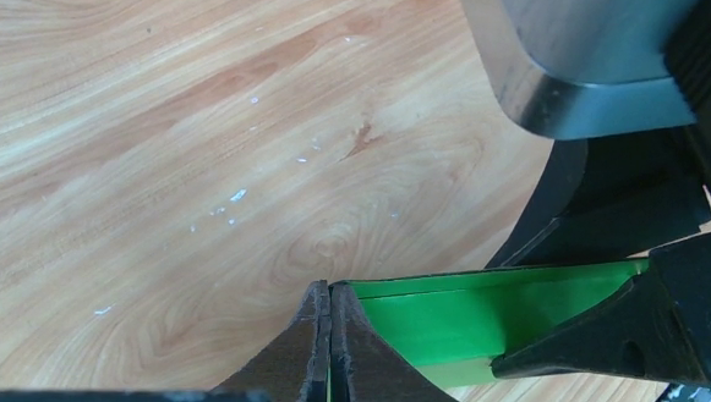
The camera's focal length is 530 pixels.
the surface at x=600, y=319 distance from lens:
123 mm
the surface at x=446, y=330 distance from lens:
161 mm
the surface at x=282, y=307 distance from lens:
239 mm
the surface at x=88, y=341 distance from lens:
210 mm
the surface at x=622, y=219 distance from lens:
146 mm
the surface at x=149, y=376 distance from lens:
212 mm
